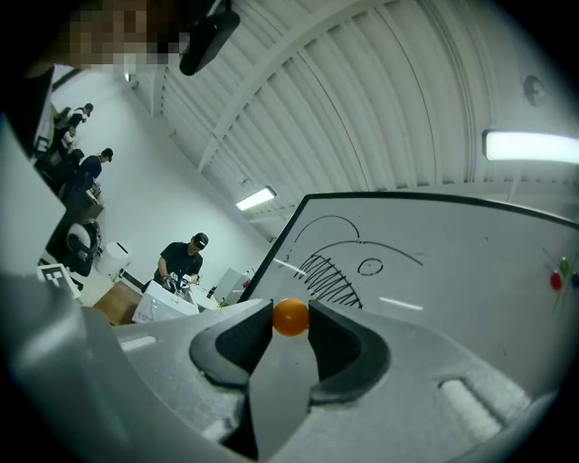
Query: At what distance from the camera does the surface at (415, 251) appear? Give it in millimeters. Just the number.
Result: 160
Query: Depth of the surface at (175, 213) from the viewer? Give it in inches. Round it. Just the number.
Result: 92
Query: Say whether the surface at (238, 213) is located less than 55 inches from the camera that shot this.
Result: No
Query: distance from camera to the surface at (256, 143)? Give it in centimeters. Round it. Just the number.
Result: 170
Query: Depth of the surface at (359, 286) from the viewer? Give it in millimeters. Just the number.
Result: 173
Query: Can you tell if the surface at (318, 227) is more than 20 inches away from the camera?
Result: No
